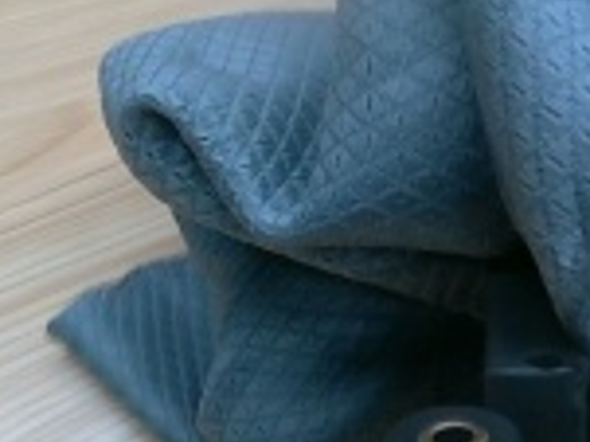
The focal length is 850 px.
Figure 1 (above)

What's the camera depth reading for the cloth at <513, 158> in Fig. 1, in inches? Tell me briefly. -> About 3.1 inches.
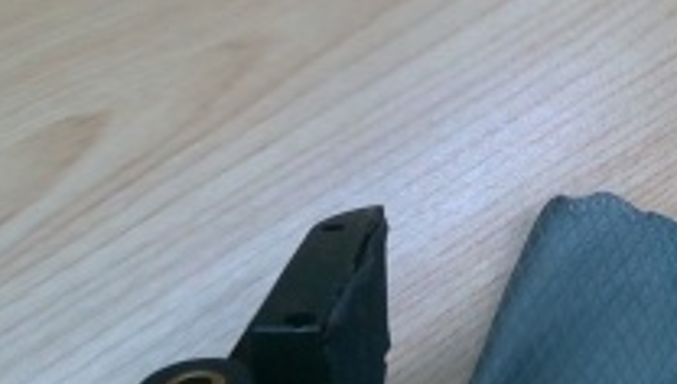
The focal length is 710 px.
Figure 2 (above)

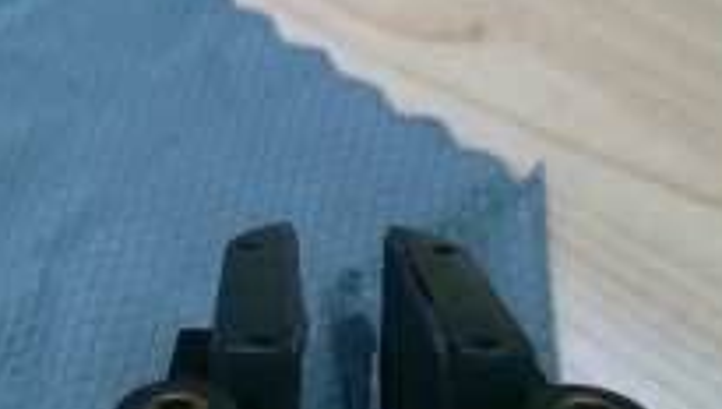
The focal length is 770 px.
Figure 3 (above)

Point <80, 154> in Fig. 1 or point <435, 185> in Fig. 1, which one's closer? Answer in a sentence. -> Point <435, 185> in Fig. 1 sits closer.
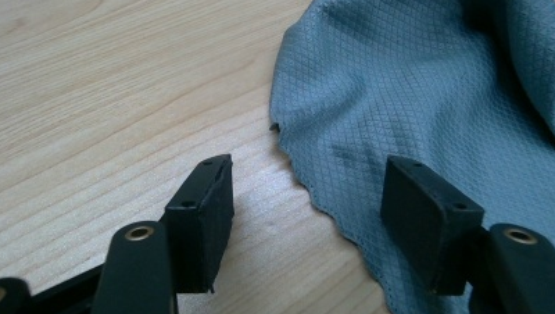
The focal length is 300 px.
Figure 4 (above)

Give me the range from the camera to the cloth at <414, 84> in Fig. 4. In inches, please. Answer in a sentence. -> The cloth at <414, 84> in Fig. 4 sits about 4.8 inches away.
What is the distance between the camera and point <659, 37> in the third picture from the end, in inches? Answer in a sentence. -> That's 6.2 inches.
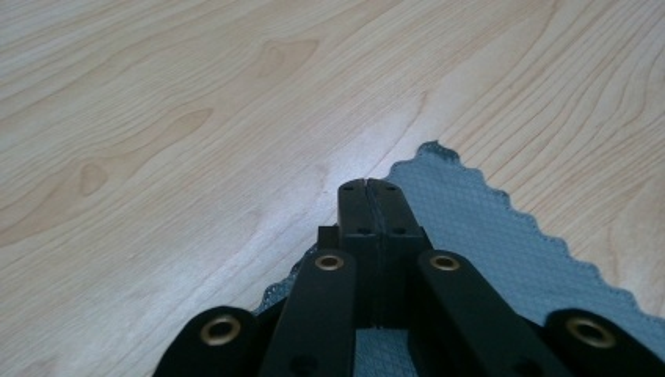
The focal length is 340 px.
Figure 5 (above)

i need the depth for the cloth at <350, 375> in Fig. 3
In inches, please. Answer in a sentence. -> The camera is 4.2 inches from the cloth at <350, 375> in Fig. 3.
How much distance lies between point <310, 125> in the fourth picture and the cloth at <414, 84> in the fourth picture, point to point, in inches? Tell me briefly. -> Around 1.9 inches, point to point.
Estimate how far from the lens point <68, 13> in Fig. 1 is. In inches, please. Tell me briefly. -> About 8.4 inches.
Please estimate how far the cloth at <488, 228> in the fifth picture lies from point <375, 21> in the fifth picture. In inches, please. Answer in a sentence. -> It's about 5.1 inches.
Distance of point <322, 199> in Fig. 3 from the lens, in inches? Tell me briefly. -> 5.3 inches or so.
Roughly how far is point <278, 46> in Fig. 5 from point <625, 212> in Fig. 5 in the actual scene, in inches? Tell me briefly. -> Roughly 6.9 inches.
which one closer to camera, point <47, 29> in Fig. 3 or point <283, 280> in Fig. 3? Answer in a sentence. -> Point <283, 280> in Fig. 3 is the nearer one.
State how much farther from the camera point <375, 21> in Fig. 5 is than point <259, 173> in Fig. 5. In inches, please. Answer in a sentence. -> Point <375, 21> in Fig. 5 is 1.7 inches farther back.
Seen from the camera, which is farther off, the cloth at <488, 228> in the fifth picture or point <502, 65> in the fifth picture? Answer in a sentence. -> I think point <502, 65> in the fifth picture.
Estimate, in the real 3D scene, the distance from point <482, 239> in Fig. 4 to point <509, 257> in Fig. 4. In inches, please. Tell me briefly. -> 0.4 inches or so.
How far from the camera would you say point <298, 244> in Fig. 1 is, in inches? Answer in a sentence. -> It's about 3.7 inches away.
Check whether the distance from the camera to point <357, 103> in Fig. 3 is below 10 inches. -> yes
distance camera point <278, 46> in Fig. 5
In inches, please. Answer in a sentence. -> It's 7.0 inches away.
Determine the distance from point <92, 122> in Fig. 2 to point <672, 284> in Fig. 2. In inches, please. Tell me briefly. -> Roughly 4.6 inches in a straight line.
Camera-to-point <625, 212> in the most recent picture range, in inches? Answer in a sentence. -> Point <625, 212> in the most recent picture sits about 5.5 inches away.
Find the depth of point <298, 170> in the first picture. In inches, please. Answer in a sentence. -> I'd say 3.8 inches.
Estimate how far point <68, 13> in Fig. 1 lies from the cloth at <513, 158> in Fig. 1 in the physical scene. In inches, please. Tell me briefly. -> approx 6.2 inches
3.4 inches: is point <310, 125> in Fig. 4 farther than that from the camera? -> yes
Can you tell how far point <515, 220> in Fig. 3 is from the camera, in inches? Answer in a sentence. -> That's 5.5 inches.
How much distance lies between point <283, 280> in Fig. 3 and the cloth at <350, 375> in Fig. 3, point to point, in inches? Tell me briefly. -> ~1.0 inches
